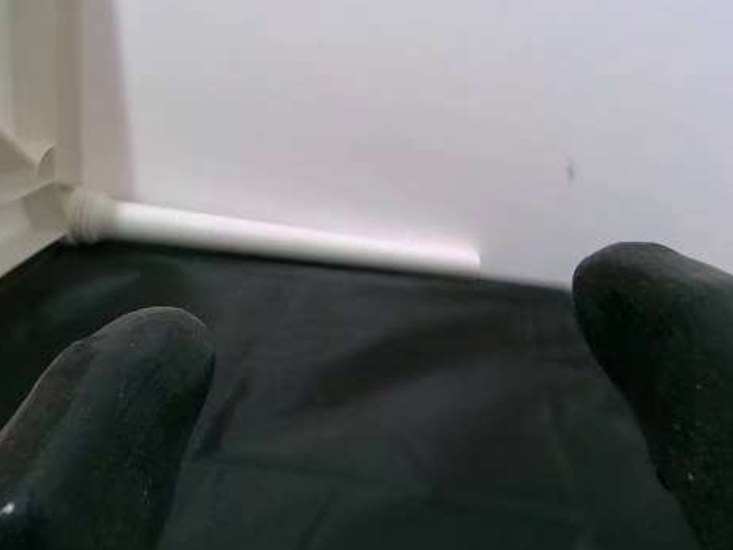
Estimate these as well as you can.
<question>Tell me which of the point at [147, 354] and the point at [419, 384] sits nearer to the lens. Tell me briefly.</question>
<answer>The point at [147, 354], I think.</answer>
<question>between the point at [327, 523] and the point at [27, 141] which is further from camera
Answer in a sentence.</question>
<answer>It would be the point at [27, 141].</answer>
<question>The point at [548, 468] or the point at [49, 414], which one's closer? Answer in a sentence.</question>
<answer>The point at [49, 414] is the nearer one.</answer>
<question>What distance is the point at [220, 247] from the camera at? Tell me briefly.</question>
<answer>Close to 70.3 centimeters.</answer>
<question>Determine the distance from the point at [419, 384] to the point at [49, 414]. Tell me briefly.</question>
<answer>About 46.1 centimeters, straight-line.</answer>
